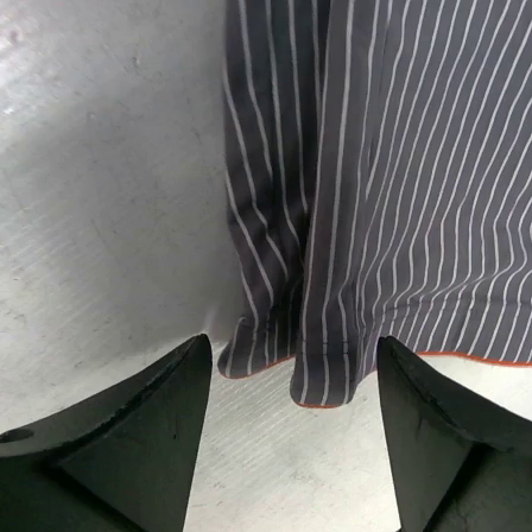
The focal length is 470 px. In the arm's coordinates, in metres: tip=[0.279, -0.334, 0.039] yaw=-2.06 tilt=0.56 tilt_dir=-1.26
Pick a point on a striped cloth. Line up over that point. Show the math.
Striped cloth: at (436, 157)
Spot straight below the gripper: (276, 308)
Gap right in the picture ≈ 0.064 m
Gap up in the picture ≈ 0.046 m
Picture right, in the arm's axes = (cos(yaw), sin(yaw)) = (cos(-2.06), sin(-2.06)) = (-0.470, -0.883)
Picture up, in the arm's axes = (-sin(yaw), cos(yaw)) = (0.883, -0.470)
Move = gap right × picture right + gap up × picture up = 0.064 × (-0.470, -0.883) + 0.046 × (0.883, -0.470) = (0.011, -0.078) m
Goal = tip + move = (0.279, -0.334) + (0.011, -0.078) = (0.290, -0.412) m
Length of the move = √(0.011² + (-0.078)²) = 0.079 m
Lined up to begin with (within 0.02 m)? 0.079 ≥ 0.02, so no
